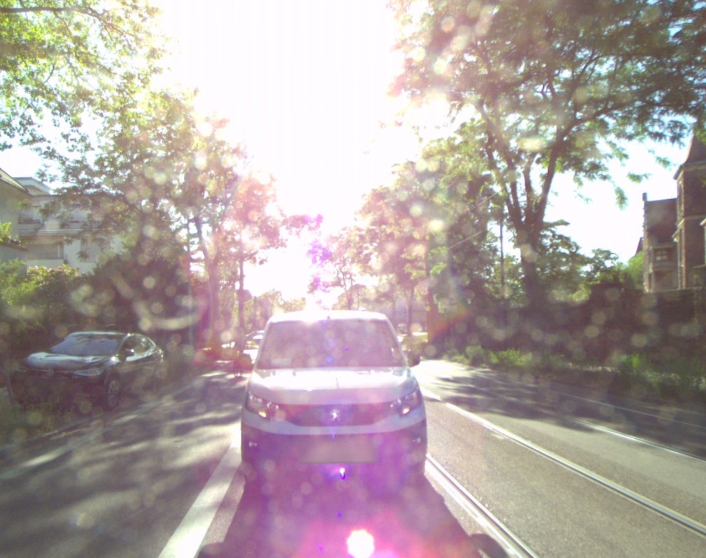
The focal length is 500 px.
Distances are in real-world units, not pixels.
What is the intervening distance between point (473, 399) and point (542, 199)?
646cm

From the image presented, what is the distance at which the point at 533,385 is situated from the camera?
14.0 meters

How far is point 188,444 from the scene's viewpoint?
23.8 ft

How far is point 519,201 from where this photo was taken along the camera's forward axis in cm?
1533

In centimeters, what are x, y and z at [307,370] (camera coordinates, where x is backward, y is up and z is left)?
(-631, -119, 60)

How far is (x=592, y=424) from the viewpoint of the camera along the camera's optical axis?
8610 mm

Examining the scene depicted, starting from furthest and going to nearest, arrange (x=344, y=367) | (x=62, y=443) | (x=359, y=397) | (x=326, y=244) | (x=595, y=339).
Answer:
(x=326, y=244) → (x=595, y=339) → (x=62, y=443) → (x=344, y=367) → (x=359, y=397)

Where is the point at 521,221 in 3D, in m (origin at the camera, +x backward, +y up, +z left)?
(-15.29, 1.61, -4.85)

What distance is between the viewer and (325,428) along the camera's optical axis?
413cm

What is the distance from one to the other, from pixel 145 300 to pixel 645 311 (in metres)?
23.0

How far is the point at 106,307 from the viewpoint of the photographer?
26.8 meters

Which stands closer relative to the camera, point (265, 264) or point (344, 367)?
point (344, 367)

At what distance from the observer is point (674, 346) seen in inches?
572

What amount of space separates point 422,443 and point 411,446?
0.52 ft

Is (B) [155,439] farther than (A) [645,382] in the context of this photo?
No

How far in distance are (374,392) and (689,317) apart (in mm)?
12811

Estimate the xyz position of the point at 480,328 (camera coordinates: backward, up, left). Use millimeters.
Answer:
(-30242, -3068, -7467)

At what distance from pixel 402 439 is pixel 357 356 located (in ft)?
7.83

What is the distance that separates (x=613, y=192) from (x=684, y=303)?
567cm

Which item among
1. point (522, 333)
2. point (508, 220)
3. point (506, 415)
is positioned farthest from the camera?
point (522, 333)

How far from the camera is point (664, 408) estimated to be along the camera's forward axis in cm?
957

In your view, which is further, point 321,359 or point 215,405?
point 215,405

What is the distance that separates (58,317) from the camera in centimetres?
2382
